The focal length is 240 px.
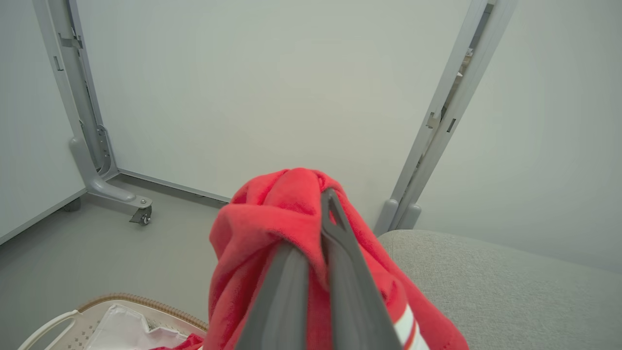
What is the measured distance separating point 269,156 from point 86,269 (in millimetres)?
575

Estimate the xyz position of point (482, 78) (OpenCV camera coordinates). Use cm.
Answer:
(38.7, -21.6, 52.8)

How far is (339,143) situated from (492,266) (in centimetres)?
42.5

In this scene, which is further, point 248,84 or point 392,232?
point 248,84

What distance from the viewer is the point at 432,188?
676 millimetres

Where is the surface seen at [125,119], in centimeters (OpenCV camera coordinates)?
(-59.2, -17.7, 75.1)

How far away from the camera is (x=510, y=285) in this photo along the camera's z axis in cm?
34.0

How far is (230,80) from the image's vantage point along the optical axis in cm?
63.4

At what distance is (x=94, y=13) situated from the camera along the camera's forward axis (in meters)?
0.605

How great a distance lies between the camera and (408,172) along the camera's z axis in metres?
0.668

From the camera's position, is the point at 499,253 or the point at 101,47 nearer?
the point at 499,253

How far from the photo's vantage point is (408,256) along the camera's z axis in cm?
39.0

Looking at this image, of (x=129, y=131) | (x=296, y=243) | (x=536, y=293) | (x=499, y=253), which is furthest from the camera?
(x=129, y=131)

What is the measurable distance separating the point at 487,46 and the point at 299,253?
644 millimetres

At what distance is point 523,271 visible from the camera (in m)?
0.368

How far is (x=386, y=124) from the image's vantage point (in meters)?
0.616

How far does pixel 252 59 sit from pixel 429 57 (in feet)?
1.368

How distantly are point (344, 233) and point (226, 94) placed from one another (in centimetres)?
66.4

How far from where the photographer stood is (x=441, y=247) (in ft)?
1.325

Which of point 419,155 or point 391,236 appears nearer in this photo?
point 391,236

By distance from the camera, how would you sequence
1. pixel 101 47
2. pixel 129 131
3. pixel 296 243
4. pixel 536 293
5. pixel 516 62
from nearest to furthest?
pixel 296 243 → pixel 536 293 → pixel 516 62 → pixel 101 47 → pixel 129 131

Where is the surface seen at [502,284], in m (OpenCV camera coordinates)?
(0.279, 0.159, 0.339)

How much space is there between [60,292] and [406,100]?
96.3 cm
